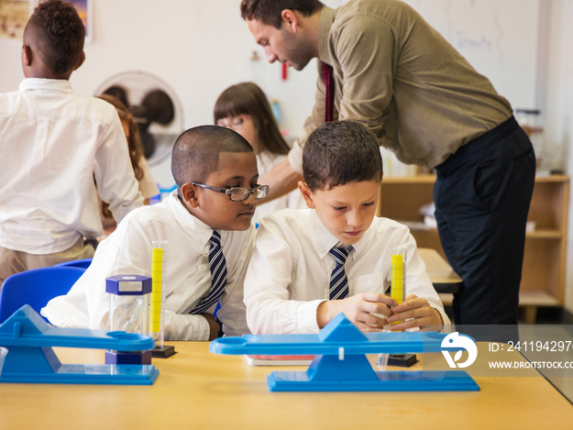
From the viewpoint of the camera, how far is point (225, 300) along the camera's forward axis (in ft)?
5.39

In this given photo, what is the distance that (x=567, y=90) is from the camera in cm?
422

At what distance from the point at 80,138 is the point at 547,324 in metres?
3.34

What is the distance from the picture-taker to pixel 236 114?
3.34 m

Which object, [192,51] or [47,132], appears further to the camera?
[192,51]

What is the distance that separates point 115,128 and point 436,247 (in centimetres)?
294

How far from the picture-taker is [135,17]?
456 cm

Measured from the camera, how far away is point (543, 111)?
457 cm

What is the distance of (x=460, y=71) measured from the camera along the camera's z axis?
2.22 m

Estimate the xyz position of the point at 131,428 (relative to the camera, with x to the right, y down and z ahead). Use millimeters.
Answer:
(-215, 297, 915)

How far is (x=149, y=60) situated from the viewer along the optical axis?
4582 mm

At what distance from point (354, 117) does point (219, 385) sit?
121 cm

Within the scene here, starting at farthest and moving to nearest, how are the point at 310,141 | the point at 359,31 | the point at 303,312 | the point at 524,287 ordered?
the point at 524,287
the point at 359,31
the point at 310,141
the point at 303,312

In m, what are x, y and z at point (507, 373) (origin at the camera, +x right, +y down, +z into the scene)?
(0.40, 0.29, 1.20)

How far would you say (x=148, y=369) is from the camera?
44.4 inches

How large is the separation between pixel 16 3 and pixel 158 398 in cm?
423

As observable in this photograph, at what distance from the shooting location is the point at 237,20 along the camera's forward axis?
4.57 metres

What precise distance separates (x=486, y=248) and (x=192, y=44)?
3.01m

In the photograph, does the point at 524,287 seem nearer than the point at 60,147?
No

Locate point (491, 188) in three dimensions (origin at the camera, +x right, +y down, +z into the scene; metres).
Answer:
(0.68, -0.09, 2.19)

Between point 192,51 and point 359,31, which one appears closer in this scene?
point 359,31

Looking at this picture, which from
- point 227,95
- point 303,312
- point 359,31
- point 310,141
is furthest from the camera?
point 227,95

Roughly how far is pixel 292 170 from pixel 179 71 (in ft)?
8.80
